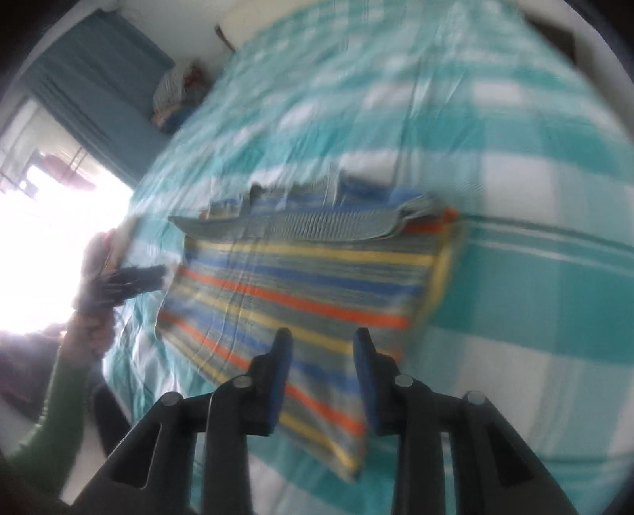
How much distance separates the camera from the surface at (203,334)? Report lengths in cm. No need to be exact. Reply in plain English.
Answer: From where the picture was taken, the surface at (203,334) is about 26cm away.
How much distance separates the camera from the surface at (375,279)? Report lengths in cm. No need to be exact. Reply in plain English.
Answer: From where the picture was taken, the surface at (375,279) is about 18cm away.
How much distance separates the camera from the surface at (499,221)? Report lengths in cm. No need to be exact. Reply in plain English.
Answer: From where the picture was taken, the surface at (499,221) is about 14cm away.
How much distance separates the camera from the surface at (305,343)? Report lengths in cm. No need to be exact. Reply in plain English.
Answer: From where the picture was taken, the surface at (305,343) is about 19cm away.
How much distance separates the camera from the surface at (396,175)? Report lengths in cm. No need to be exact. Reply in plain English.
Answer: From where the picture was taken, the surface at (396,175) is about 20cm away.
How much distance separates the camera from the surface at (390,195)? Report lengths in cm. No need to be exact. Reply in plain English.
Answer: From where the picture was taken, the surface at (390,195) is about 20cm away.
